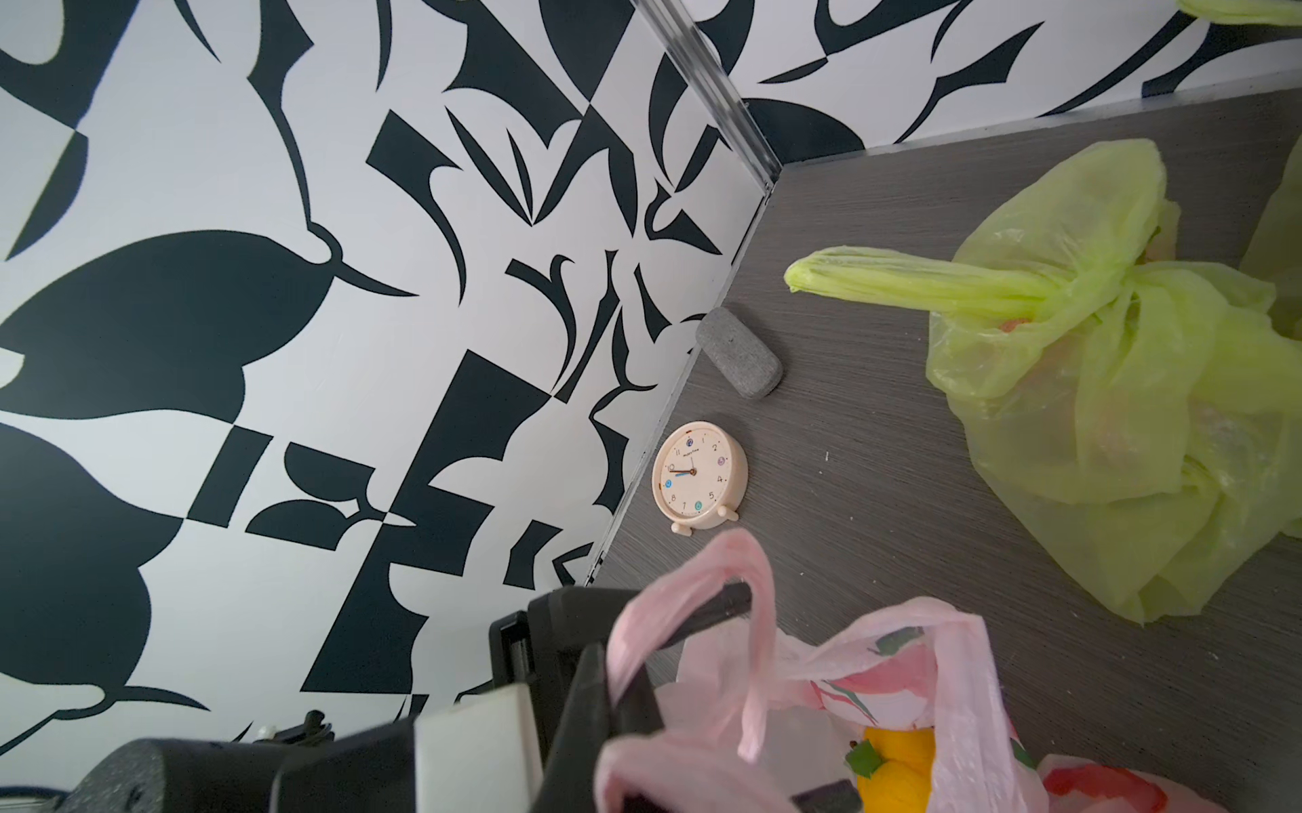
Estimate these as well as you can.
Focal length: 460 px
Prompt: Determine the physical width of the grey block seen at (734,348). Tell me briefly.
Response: Measured across, the grey block seen at (734,348) comes to 0.060 m.

